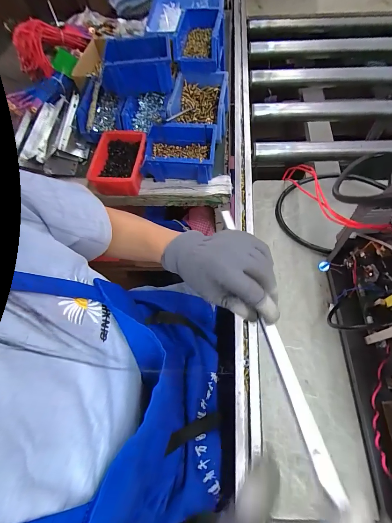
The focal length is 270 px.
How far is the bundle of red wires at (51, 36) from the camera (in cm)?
71.9
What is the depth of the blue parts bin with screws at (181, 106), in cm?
63.4
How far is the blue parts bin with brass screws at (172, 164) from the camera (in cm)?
58.6
